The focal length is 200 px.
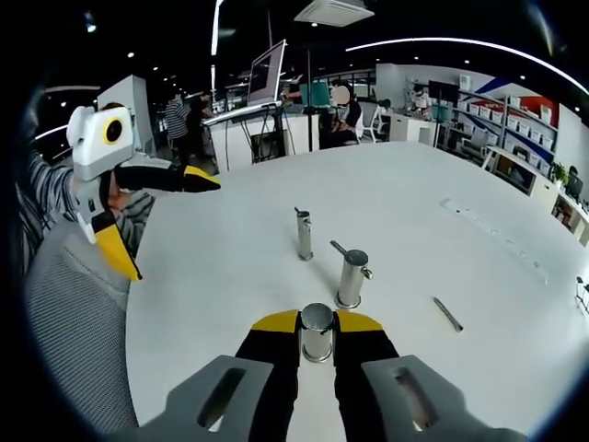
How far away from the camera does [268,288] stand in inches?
8.11

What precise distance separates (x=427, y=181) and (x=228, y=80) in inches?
192.21

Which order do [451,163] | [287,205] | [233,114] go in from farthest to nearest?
[451,163] → [233,114] → [287,205]

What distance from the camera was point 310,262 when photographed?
235mm

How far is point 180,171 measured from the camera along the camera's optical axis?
18.3 centimetres

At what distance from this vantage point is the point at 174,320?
0.538 feet

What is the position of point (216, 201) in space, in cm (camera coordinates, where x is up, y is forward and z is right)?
(5.3, 38.2, -18.9)

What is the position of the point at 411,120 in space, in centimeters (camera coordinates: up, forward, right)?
(181.0, 262.9, 180.1)

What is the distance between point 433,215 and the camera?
0.304 m

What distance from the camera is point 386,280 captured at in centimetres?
20.5

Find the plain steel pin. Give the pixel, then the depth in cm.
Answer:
[448, 314], 15.4 cm

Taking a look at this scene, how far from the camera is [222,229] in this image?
0.299 m

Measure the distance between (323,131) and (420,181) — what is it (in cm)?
210.7

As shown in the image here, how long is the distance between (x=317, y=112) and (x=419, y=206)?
2.032m

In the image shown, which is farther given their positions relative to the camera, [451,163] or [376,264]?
[451,163]

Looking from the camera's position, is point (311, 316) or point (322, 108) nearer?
point (311, 316)

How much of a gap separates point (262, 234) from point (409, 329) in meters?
0.230

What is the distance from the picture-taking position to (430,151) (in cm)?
71.3
